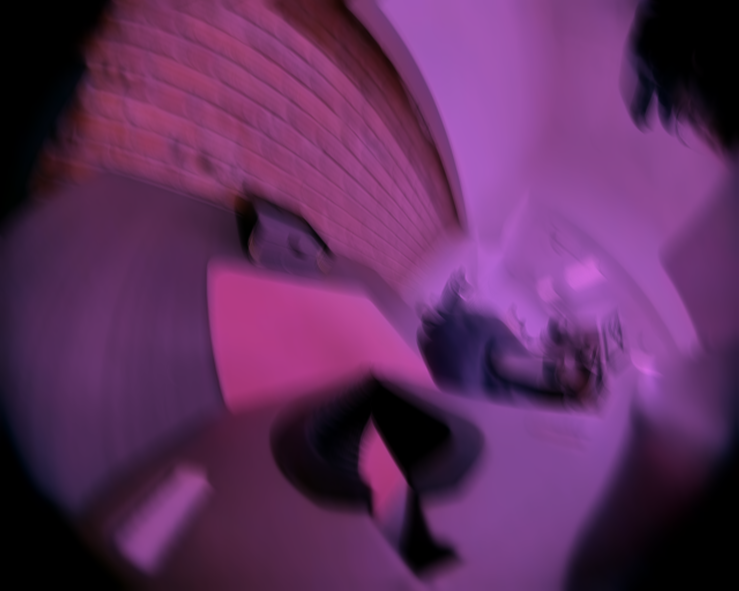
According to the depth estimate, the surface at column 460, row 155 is 62 cm from the camera.
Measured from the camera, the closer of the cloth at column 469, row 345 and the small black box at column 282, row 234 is the cloth.
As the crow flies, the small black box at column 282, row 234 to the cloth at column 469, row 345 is 40 cm.
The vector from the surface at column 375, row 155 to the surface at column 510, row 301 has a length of 554 cm.
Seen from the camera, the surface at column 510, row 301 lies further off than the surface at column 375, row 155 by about 371 cm.
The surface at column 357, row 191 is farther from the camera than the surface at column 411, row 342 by 13 cm.
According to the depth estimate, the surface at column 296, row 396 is 7 cm from the camera.
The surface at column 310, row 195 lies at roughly 55 cm from the camera.
